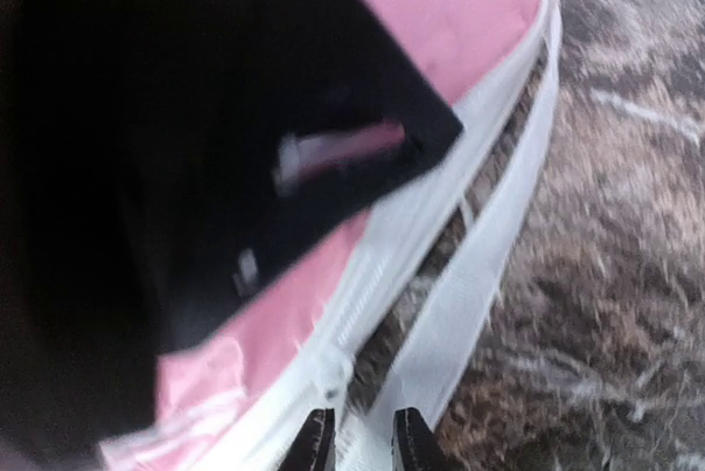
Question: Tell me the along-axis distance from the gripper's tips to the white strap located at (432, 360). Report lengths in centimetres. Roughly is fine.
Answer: 2 centimetres.

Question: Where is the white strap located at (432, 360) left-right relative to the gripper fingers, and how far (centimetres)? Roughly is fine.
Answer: Right: 2 centimetres.

